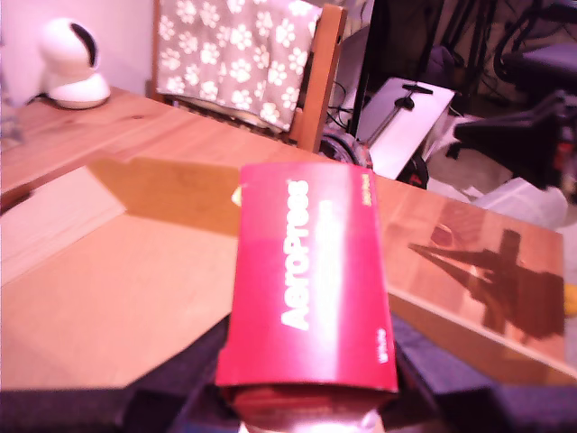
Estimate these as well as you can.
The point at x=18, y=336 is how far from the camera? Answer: The depth is 28.8 centimeters.
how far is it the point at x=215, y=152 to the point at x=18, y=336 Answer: Roughly 32.5 centimeters.
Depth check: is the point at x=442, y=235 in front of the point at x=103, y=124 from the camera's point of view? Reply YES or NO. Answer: YES.
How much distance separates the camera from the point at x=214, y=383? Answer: It's 8.3 centimeters away.
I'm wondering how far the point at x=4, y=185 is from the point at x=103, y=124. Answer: Looks like 17.2 centimeters.
